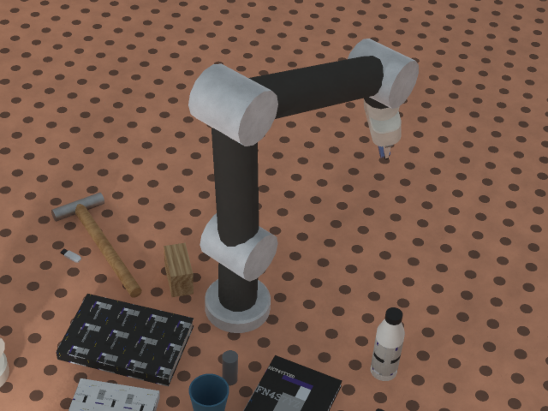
1. 0.07 feet wide hole, the block at x=178, y=270 pass or not
(yes/no)
no
2. From this vantage point, how far off is the block at x=178, y=270?
around 6.4 feet
3. How far does the block at x=178, y=270 extend at its longest?
around 0.3 feet
4. Can u tell how long the book at x=126, y=339 is
around 0.7 feet
